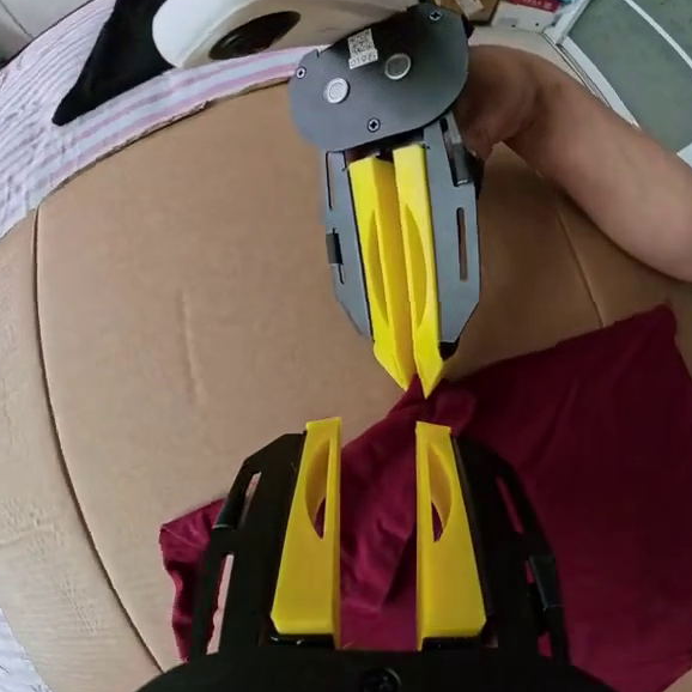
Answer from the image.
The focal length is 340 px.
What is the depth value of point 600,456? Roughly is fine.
About 39 cm from the camera.
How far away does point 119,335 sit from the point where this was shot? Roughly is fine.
Roughly 45 cm from the viewpoint.
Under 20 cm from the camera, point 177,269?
No
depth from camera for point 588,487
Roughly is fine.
Estimated at 38 cm.
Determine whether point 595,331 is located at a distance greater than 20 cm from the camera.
Yes
